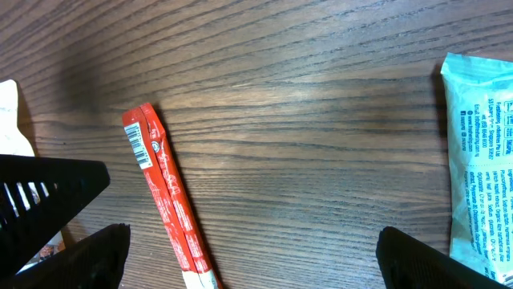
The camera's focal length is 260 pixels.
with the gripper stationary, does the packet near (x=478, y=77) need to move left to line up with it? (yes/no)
yes
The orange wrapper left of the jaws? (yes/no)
yes
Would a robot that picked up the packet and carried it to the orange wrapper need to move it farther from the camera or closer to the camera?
farther
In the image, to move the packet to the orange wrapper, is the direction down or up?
down
